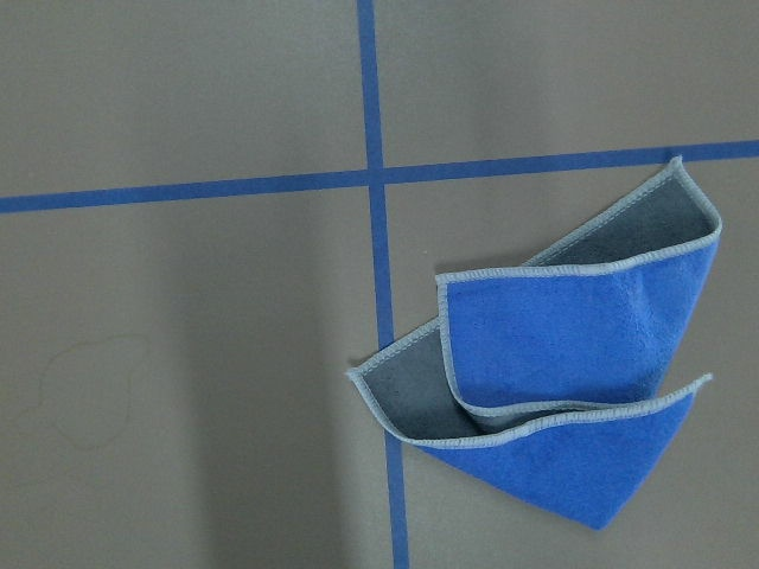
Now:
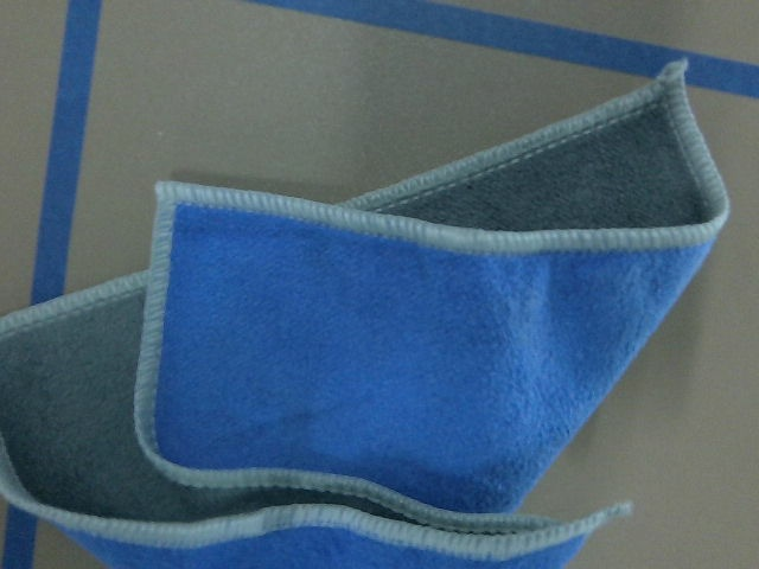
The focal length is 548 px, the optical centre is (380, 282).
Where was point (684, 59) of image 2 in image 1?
[680, 155]
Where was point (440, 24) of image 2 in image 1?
[551, 165]
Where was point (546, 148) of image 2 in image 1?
[620, 212]
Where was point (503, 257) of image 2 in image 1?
[619, 273]
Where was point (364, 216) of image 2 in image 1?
[545, 269]
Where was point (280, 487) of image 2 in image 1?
[530, 411]
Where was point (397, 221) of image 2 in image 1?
[562, 267]
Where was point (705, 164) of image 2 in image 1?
[704, 202]
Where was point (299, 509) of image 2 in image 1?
[544, 419]
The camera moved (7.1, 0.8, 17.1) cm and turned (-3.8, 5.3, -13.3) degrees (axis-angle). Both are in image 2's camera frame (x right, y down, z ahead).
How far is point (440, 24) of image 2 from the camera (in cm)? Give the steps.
Match in image 1: (551, 165)
Lens distortion: small
Without the rotation = (551, 165) rotated by (3.8, -5.3, 13.3) degrees = (525, 167)
Shift in y = 167 - 24 = 143 px
Pixels from centre = 167 - 282 = -115 px
Depth = (focal length × move down - pixels from centre × move ahead) / shift = (548 × 0.8 - (-115) × 17.1) / 143 = (438.4 - (-1966.5)) / 143 = 2404.9 / 143 = 16.8 cm
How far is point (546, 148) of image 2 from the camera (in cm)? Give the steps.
Match in image 1: (620, 212)
Lens distortion: small
Without the rotation = (620, 212) rotated by (3.8, -5.3, 13.3) degrees = (577, 228)
Shift in y = 228 - 148 = 80 px
Pixels from centre = 228 - 282 = -54 px
Depth = (focal length × move down - pixels from centre × move ahead) / shift = (548 × 0.8 - (-54) × 17.1) / 80 = (438.4 - (-923.4)) / 80 = 1361.8 / 80 = 17.0 cm
